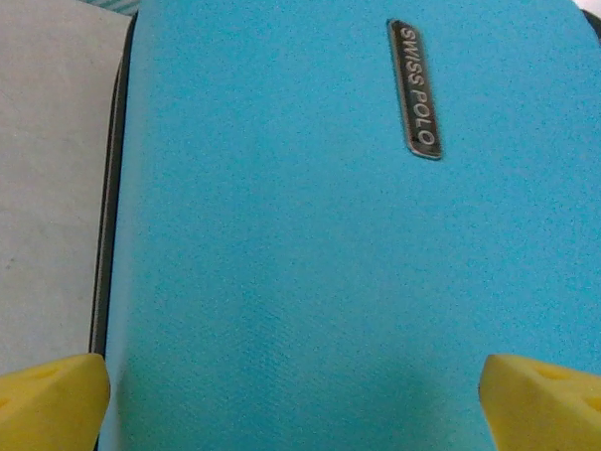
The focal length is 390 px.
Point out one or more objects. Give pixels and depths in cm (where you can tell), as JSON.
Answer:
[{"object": "dark zipper band", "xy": [106, 218]}, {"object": "Swiss Polo badge", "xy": [414, 88], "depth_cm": 15.0}]

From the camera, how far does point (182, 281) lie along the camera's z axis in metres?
0.099

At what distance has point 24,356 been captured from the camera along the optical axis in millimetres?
232

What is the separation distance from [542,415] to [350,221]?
0.067 meters

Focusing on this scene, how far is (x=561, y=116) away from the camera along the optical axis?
0.179 metres

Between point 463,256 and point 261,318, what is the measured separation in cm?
7.1

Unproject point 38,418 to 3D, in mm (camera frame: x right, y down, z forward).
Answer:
(-47, 34, 67)

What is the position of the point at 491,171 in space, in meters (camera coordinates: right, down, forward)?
(0.072, -0.021, 0.149)

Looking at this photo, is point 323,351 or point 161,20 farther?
point 161,20

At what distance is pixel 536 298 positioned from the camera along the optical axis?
0.135 metres

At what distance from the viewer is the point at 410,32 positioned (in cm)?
16.2

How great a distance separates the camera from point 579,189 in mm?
164

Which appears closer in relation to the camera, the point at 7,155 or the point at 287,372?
the point at 287,372

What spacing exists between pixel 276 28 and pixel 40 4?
29.8cm

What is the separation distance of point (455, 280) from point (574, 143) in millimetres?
102

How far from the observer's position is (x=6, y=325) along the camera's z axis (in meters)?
0.234

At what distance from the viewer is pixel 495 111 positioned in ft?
0.535

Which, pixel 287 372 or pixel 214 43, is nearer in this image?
pixel 287 372
